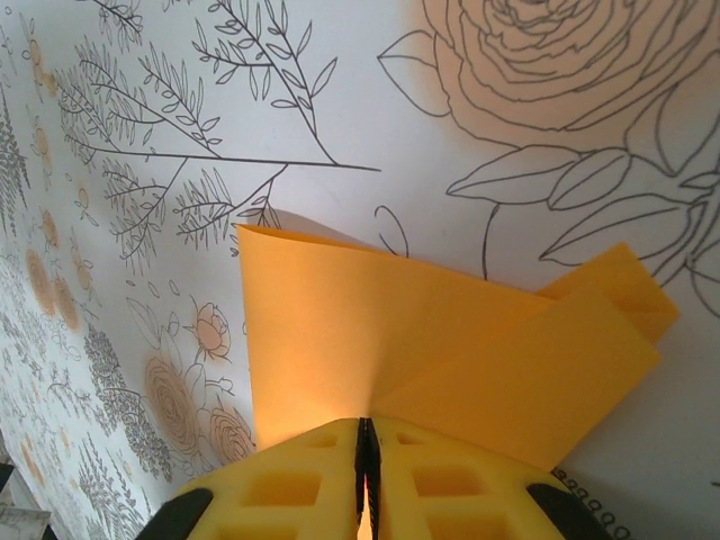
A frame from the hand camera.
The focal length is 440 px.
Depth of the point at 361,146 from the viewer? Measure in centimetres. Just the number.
7.8

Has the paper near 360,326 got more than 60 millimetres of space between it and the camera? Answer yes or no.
Yes.

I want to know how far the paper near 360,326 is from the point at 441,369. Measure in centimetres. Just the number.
1.8

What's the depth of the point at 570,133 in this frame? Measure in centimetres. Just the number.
5.6

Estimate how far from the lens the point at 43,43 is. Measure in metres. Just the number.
0.162

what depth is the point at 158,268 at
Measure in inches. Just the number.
5.7

